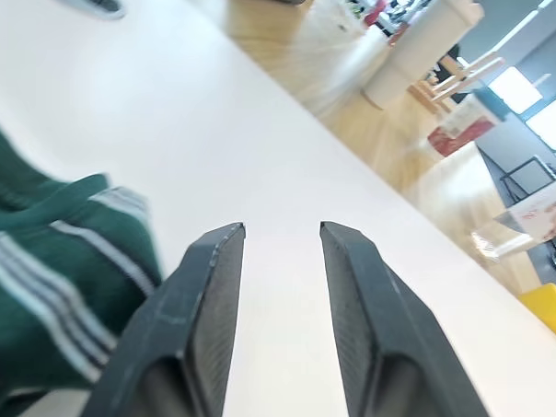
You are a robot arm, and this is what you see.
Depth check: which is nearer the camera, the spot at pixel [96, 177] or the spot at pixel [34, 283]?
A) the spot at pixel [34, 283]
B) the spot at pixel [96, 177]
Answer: A
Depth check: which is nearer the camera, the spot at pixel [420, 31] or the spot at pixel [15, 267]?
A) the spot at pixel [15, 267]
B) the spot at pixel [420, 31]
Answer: A
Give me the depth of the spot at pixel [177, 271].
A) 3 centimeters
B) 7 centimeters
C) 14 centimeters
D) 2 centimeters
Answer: B
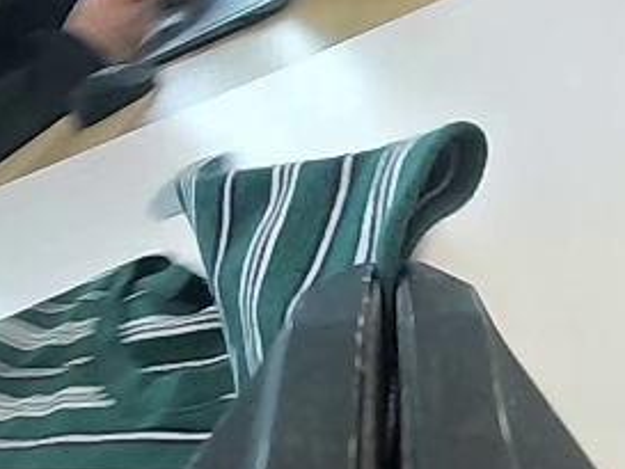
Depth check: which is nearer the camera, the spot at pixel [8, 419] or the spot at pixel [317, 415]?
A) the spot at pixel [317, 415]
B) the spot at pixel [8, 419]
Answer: A
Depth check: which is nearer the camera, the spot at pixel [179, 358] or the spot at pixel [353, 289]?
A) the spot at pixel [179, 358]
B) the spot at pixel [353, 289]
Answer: B
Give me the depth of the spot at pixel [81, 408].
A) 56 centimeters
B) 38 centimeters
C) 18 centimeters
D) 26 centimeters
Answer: D
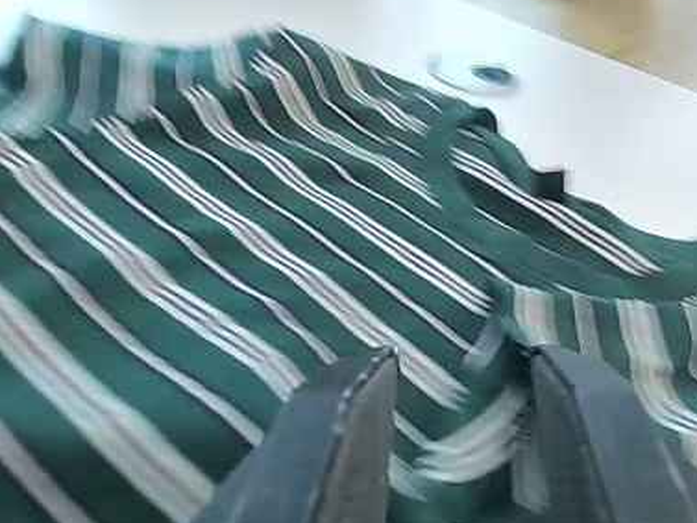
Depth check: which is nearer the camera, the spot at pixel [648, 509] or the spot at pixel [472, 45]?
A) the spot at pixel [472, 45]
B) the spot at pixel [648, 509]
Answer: B
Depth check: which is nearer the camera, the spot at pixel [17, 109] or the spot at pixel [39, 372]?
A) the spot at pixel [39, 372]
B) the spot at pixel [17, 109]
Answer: A
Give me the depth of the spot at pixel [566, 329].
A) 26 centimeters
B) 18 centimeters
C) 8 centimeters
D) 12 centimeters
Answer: B
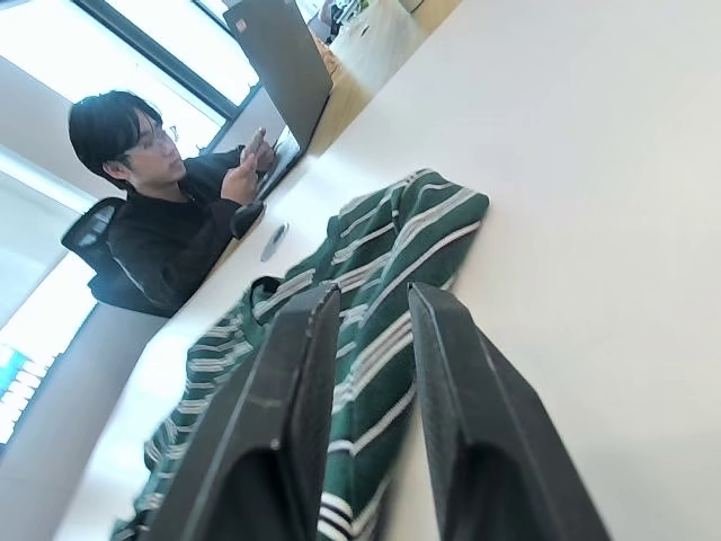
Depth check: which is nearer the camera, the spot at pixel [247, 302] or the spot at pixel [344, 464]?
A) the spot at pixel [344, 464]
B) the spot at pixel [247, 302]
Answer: A
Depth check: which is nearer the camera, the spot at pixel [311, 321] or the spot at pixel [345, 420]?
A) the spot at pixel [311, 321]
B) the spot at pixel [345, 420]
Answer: A
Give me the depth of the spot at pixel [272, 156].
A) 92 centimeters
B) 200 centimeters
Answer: A
